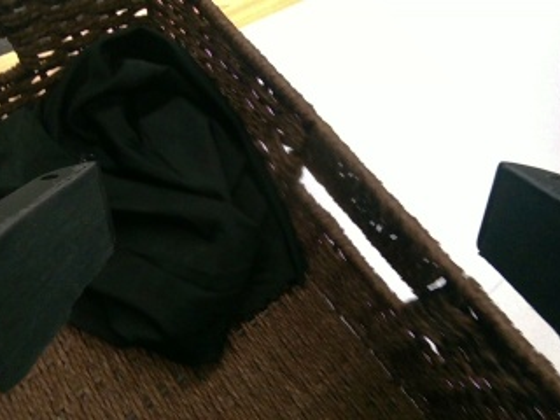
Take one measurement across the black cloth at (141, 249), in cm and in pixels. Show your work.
Real size ≈ 15.9 cm
Edge pixels: (43, 100), (213, 359)
Size in pixels = sqrt((213 - 43)^2 + (359 - 100)^2) = 310 px
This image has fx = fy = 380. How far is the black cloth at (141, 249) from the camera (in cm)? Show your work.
Distance = focal length * real size / size in pixels = 380 * 15.9 / 310 = 19.5 cm
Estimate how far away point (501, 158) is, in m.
0.32
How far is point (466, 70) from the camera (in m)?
0.36
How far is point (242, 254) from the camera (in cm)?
18.9
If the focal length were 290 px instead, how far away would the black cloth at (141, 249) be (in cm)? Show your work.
Distance = focal length * real size / size in pixels = 290 * 15.9 / 310 = 14.9 cm
